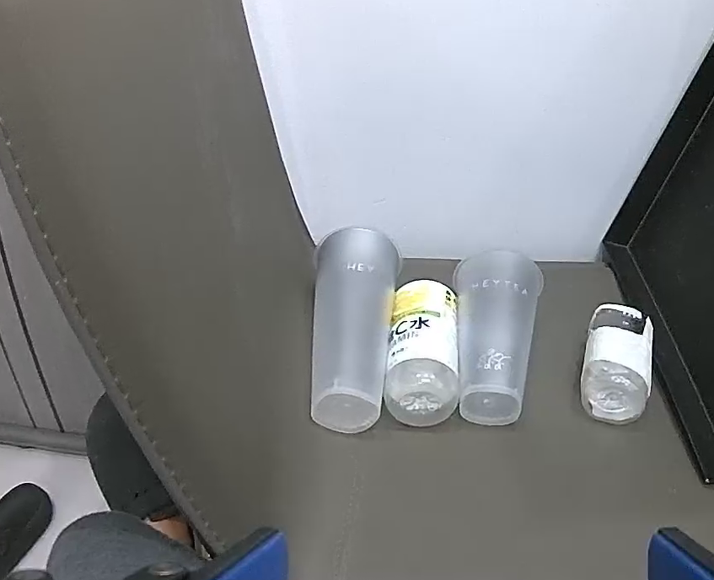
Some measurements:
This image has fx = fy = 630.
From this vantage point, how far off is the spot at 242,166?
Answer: around 46.9 cm
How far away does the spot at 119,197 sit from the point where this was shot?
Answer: around 27.4 cm
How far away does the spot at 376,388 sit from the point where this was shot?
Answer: around 48.5 cm
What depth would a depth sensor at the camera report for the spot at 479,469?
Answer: around 46.6 cm
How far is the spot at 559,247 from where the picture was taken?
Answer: around 70.9 cm
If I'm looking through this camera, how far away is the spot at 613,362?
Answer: around 49.0 cm
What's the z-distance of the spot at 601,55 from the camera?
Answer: around 56.5 cm
